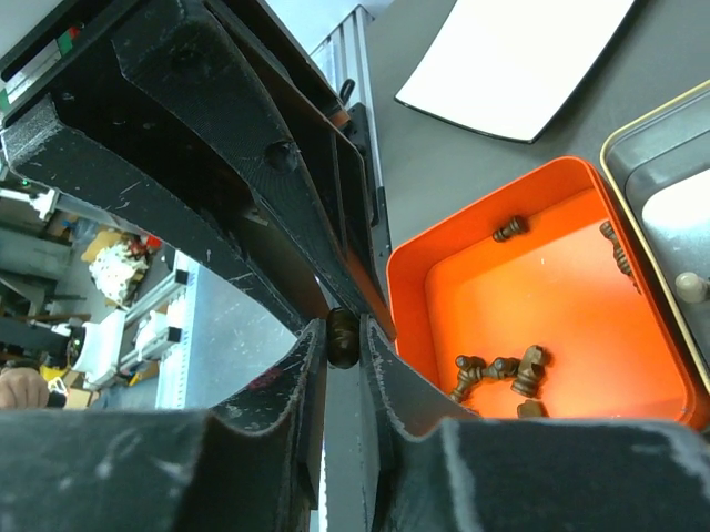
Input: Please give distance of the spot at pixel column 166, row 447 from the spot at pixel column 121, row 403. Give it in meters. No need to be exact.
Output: 1.09 m.
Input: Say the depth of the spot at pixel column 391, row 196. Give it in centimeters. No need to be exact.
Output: 50 cm.
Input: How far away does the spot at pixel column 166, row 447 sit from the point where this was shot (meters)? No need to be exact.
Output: 0.03 m.
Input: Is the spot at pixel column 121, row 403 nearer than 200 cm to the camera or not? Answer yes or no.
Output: Yes.
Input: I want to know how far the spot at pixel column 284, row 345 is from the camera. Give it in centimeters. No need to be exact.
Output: 56 cm.
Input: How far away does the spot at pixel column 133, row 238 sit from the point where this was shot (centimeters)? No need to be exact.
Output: 367 cm.
